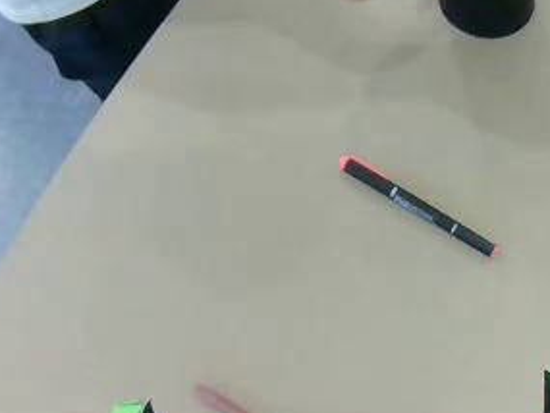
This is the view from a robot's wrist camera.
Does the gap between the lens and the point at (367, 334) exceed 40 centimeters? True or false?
true
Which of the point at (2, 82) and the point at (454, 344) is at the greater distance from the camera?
the point at (2, 82)
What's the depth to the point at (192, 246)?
53.5 centimeters
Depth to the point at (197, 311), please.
51.6 centimeters
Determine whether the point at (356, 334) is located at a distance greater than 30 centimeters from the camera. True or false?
true
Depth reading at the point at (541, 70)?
53.1 centimeters
